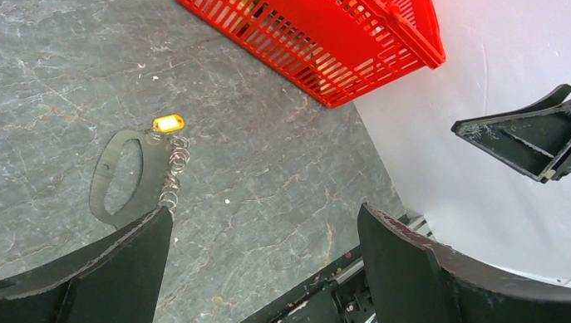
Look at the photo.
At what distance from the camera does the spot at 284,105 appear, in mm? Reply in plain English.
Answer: About 679 mm.
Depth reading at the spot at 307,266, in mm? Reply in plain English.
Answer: Approximately 554 mm.
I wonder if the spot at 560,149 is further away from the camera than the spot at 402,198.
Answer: no
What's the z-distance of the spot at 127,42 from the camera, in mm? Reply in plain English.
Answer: Roughly 495 mm from the viewpoint.
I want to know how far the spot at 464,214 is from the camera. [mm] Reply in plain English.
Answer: Roughly 798 mm.
